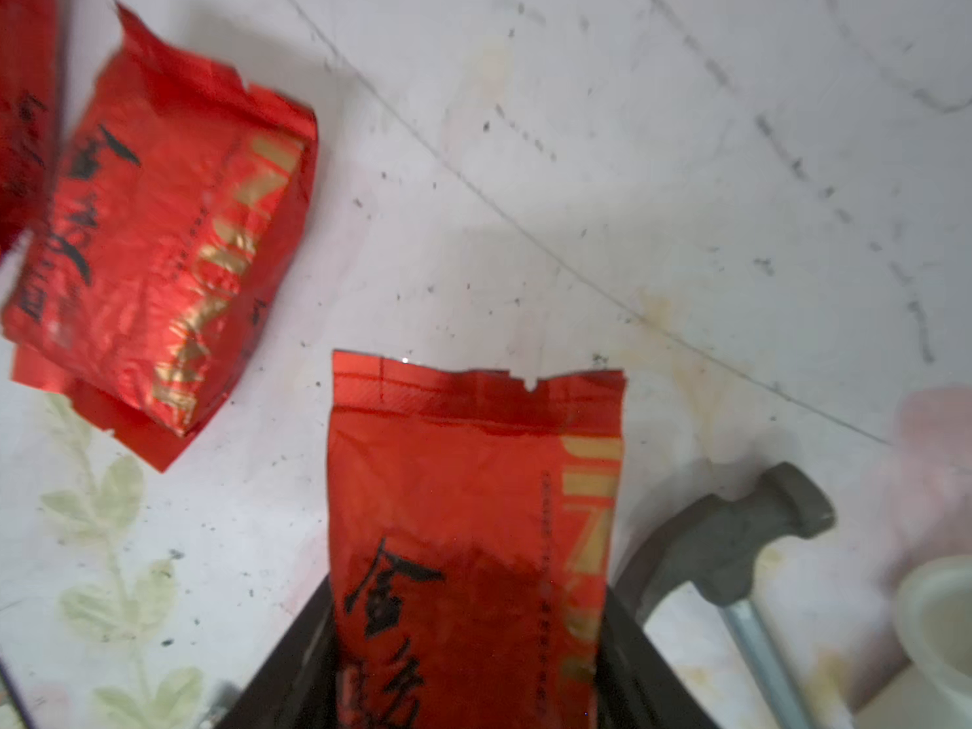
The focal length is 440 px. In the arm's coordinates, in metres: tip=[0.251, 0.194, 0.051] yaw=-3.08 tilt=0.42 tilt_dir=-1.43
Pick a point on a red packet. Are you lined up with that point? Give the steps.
Red packet: pixel (468, 538)
Spot straight below the gripper: (458, 586)
Gap right in the picture ≈ 0.002 m
Gap up in the picture ≈ 0.024 m
Picture right, in the arm's axes = (cos(yaw), sin(yaw)) = (cos(-3.08), sin(-3.08)) = (-0.998, -0.062)
Picture up, in the arm's axes = (-sin(yaw), cos(yaw)) = (0.062, -0.998)
Move = gap right · picture right + gap up · picture up = 0.002 · (-0.998, -0.062) + 0.024 · (0.062, -0.998) = (-0.001, -0.024) m
Target = tip + move = (0.251, 0.194) + (-0.001, -0.024) = (0.250, 0.170) m
Distance to move = √((-0.001)² + (-0.024)²) = 0.024 m
Lined up (within 0.02 m)? 0.024 ≥ 0.02, so no
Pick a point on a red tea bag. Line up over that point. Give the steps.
Red tea bag: pixel (167, 239)
Spot straight below the gripper: (458, 586)
Gap right in the picture ≈ -0.068 m
Gap up in the picture ≈ 0.070 m
Picture right, in the arm's axes = (cos(yaw), sin(yaw)) = (cos(-3.08), sin(-3.08)) = (-0.998, -0.062)
Picture up, in the arm's axes = (-sin(yaw), cos(yaw)) = (0.062, -0.998)
Move = gap right · picture right + gap up · picture up = -0.068 · (-0.998, -0.062) + 0.070 · (0.062, -0.998) = (0.072, -0.066) m
Target = tip + move = (0.251, 0.194) + (0.072, -0.066) = (0.323, 0.128) m
Distance to move = √(0.072² + (-0.066)²) = 0.098 m
Lined up to begin with (within 0.02 m)? 0.098 ≥ 0.02, so no
